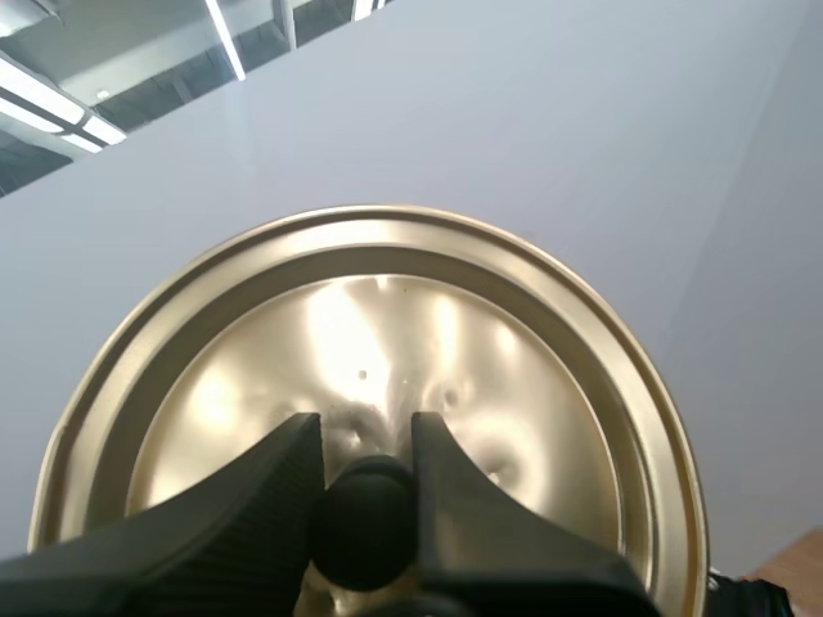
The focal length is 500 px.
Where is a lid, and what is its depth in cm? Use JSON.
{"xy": [367, 315], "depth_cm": 14.8}
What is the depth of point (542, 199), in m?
0.497
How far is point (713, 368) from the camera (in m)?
0.581
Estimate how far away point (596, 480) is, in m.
0.139
